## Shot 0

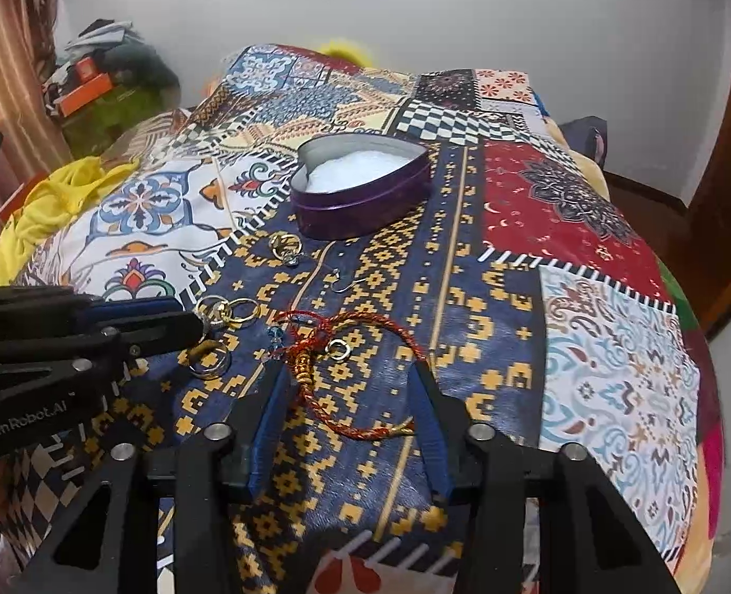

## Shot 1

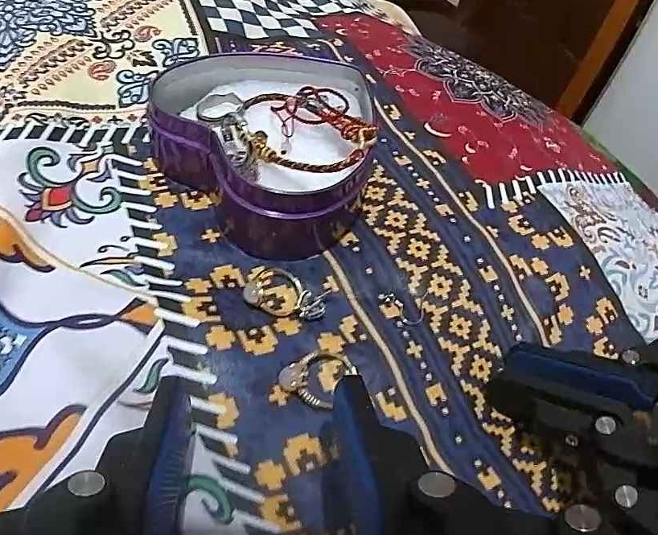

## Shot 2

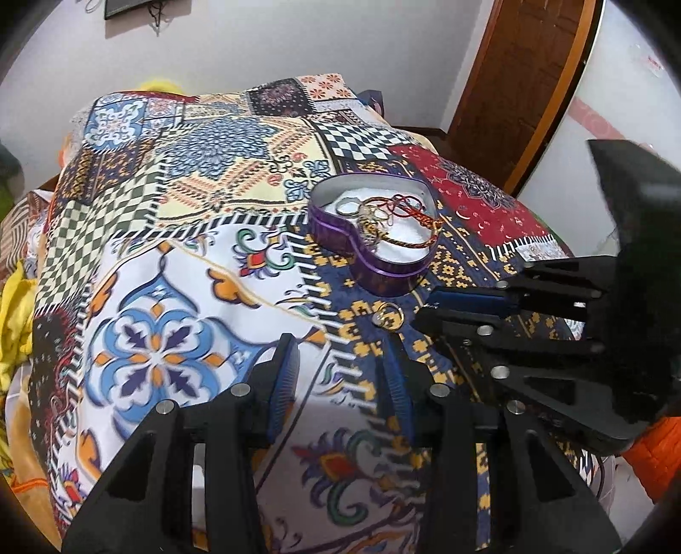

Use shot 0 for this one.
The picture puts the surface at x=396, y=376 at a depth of 13 centimeters.
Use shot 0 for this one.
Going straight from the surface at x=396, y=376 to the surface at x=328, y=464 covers 5 centimeters.
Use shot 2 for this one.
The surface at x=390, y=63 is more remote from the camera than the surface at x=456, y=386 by 108 centimeters.
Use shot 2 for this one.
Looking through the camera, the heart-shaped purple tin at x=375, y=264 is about 16 centimeters away.
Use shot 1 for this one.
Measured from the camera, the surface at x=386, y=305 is 18 centimeters away.
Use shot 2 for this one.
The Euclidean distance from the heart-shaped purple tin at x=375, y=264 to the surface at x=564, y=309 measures 12 centimeters.
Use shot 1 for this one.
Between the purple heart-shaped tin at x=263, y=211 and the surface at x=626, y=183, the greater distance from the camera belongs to the surface at x=626, y=183.
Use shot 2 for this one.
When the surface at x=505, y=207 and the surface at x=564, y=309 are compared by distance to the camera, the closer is the surface at x=564, y=309.
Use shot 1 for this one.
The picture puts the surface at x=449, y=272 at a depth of 20 centimeters.
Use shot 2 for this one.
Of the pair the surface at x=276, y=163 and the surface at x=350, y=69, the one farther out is the surface at x=350, y=69.
